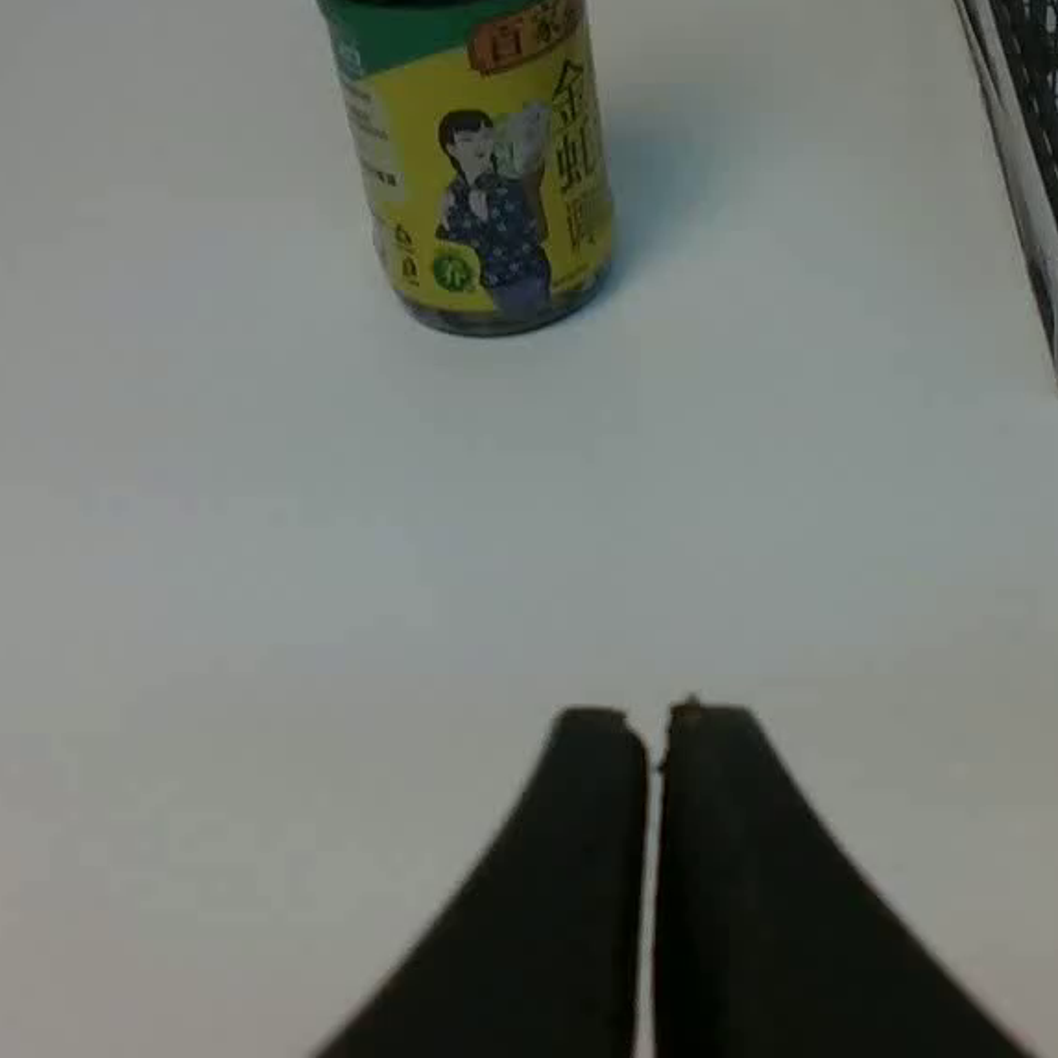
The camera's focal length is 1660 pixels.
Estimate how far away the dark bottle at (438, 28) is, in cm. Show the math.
Real span ≈ 5.2 cm
Edges: (333, 41), (585, 12)
Span in pixels = √((585 - 333)² + (41 - 12)²) = 254 px
Depth = focal length × real span / span in pixels = 1660 × 5.2 / 254 = 34.0 cm
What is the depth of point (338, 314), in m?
0.393
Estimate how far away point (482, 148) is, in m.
0.347
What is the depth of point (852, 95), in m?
0.449
